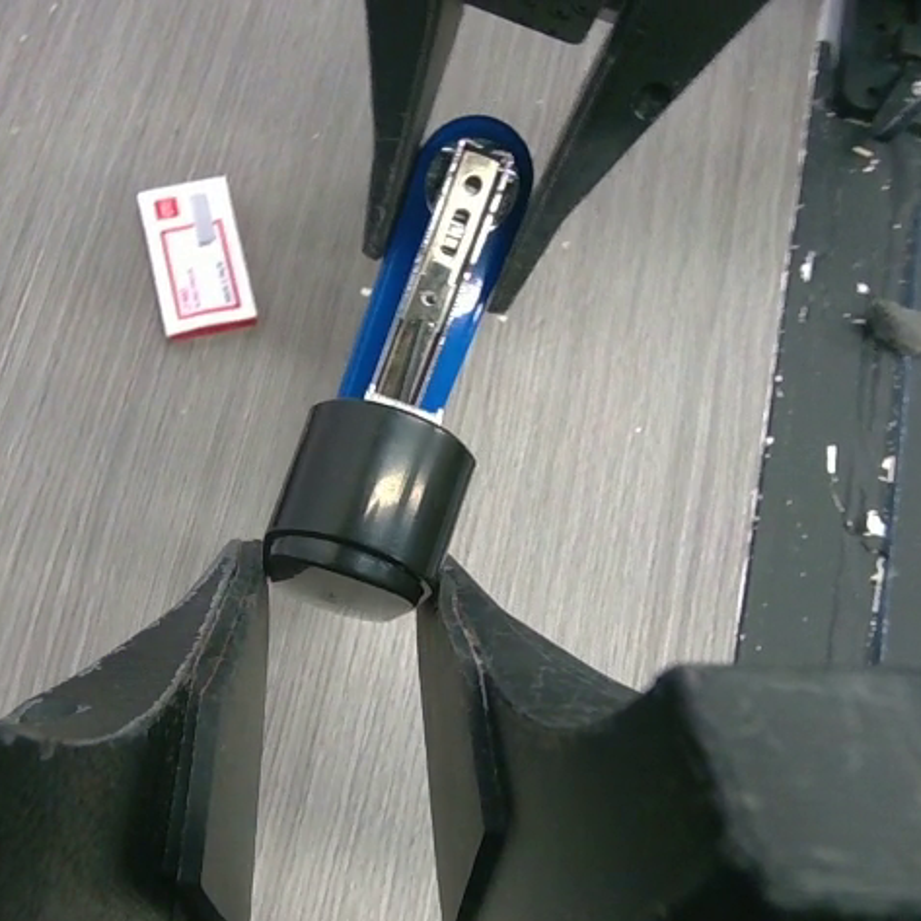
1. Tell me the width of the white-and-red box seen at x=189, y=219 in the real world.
39 mm
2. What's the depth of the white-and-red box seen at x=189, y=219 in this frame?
330 mm
